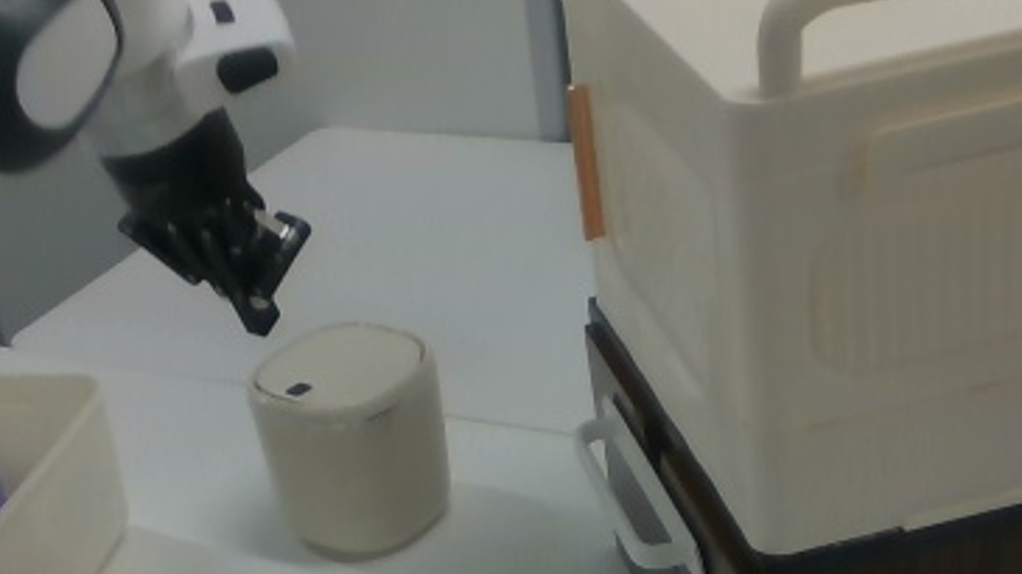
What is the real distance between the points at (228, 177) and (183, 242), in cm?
6.8
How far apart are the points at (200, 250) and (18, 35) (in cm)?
25.1
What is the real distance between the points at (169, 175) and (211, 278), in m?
0.114
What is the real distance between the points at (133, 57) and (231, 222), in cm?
13.2
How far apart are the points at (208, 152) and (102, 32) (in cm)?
12.8
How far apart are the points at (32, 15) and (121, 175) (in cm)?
16.5
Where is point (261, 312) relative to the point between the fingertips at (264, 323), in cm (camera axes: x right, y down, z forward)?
0.2, -0.4, -2.3
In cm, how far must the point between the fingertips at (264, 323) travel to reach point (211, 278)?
5.4
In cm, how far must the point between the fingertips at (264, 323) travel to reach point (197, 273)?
5.8
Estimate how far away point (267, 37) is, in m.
0.888
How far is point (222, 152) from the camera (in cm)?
93.5
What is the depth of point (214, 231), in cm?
97.4
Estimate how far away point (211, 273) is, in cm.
102.3
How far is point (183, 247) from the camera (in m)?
1.003
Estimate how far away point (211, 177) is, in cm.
93.6
